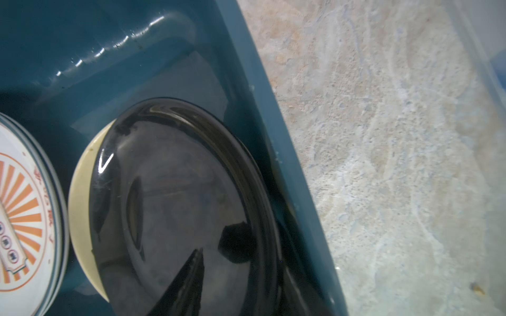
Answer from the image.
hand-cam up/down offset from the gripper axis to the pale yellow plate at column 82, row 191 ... Up 7 millimeters.
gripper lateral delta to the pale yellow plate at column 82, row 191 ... Left 122 millimeters.
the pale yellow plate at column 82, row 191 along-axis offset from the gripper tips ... 46 millimeters.
